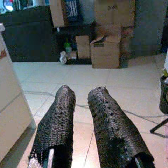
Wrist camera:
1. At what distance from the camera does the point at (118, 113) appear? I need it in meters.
0.070
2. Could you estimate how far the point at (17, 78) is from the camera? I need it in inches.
34.2
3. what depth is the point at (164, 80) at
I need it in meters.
0.992
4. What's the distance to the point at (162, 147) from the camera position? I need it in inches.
34.1
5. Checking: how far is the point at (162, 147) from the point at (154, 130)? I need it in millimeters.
101
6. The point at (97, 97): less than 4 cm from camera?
No
